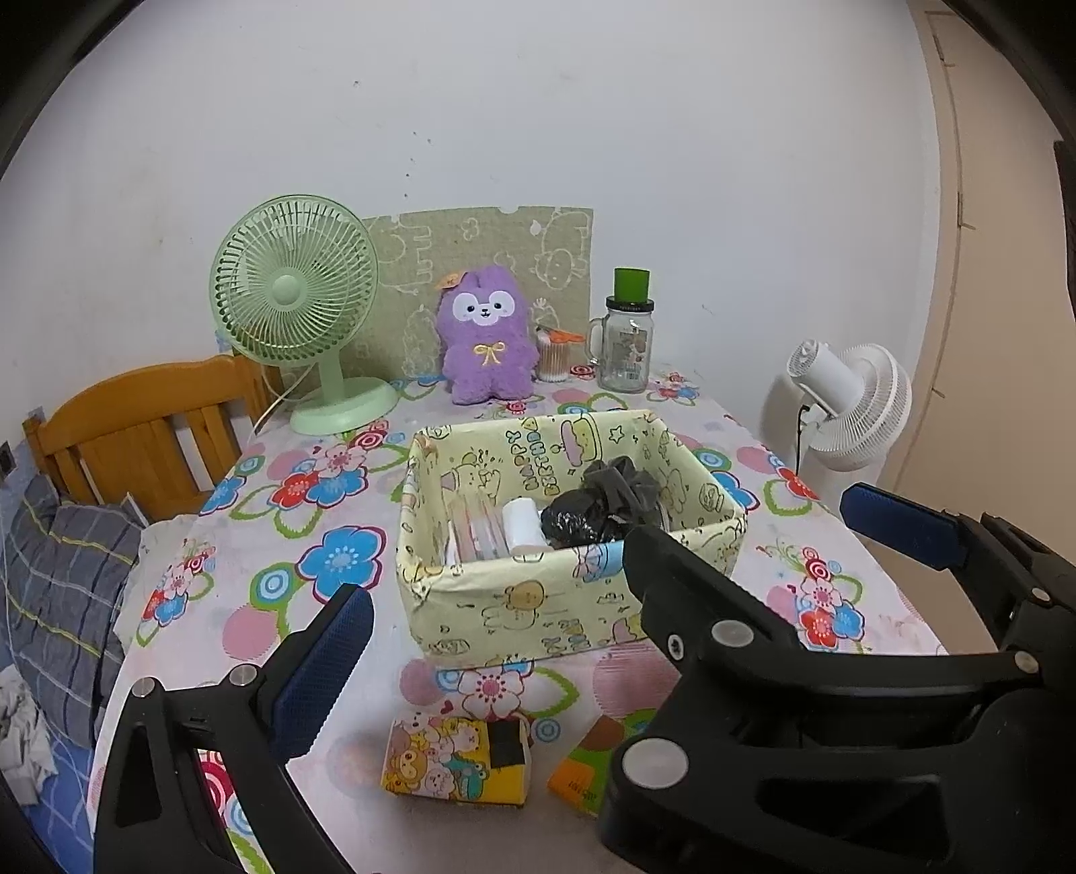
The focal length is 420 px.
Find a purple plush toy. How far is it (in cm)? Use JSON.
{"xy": [491, 356], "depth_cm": 55.5}
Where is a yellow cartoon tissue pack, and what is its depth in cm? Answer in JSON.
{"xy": [438, 757], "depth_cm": 17.0}
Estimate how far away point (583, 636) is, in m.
0.234
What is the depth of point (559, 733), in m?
0.206
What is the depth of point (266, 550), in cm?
32.2
